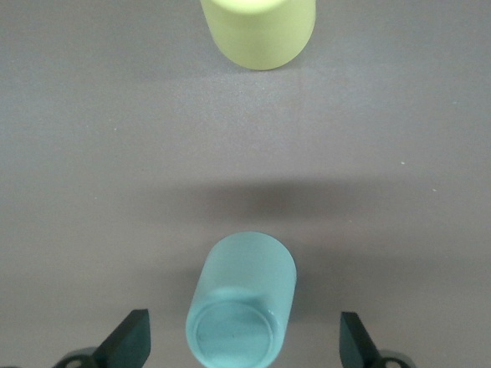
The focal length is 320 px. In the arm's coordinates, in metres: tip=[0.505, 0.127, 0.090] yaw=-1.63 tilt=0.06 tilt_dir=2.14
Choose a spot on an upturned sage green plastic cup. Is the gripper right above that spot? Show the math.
Upturned sage green plastic cup: at (242, 314)
Where the gripper would land: (250, 308)
Offset right in the image: about -0.005 m
Offset up in the image: about -0.003 m
Image right, in the arm's axes = (cos(yaw), sin(yaw)) = (cos(-1.63), sin(-1.63)) = (-0.059, -0.998)
Image up, in the arm's axes = (-sin(yaw), cos(yaw)) = (0.998, -0.059)
Move = offset right * image right + offset up * image up = -0.005 * (-0.059, -0.998) + (-0.003) * (0.998, -0.059) = (-0.003, 0.005) m
New position = tip + move = (0.505, 0.127) + (-0.003, 0.005) = (0.502, 0.132) m
Distance to move = sqrt((-0.003)^2 + 0.005^2) = 0.006 m
Lined up (within 0.02 m)? 0.006 < 0.02, so yes
